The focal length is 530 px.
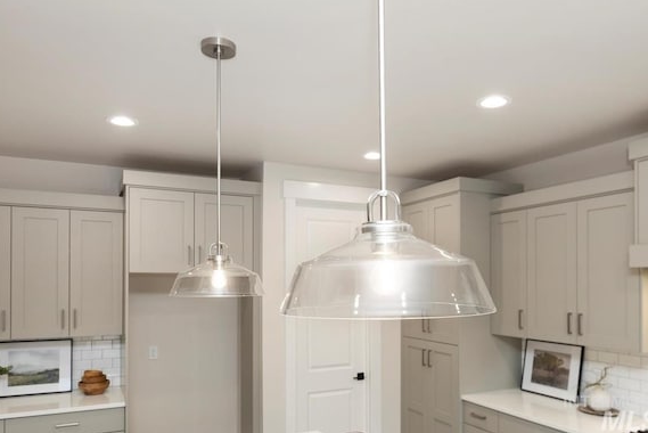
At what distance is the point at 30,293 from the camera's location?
11.5ft

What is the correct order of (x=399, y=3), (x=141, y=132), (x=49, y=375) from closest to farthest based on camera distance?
1. (x=399, y=3)
2. (x=141, y=132)
3. (x=49, y=375)

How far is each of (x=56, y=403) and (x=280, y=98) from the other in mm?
2480

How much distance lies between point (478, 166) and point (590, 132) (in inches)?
41.4

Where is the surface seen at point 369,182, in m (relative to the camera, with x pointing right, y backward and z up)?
(0.37, -4.31, 0.27)

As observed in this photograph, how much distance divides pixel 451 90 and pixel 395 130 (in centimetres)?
70

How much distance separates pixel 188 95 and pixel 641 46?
189 centimetres

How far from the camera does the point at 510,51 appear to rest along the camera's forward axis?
6.47ft

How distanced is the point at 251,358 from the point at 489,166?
233 centimetres

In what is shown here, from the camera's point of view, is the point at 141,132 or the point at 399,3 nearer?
the point at 399,3

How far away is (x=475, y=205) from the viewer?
3851 millimetres

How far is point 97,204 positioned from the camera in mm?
3715

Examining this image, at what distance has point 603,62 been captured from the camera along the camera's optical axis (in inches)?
80.9

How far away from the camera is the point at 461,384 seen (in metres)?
3.67

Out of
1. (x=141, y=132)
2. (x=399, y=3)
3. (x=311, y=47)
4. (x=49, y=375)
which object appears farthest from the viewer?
(x=49, y=375)

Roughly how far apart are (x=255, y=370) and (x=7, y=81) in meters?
2.44

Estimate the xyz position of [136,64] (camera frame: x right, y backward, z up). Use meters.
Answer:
(-0.75, -2.13, 0.61)

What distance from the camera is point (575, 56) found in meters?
2.01

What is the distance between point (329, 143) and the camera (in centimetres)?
337

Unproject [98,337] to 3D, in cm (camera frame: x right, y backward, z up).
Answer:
(-165, -391, -89)

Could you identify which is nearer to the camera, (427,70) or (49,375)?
(427,70)

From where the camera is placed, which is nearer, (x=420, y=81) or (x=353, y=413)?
(x=420, y=81)

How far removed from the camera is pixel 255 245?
3.93m
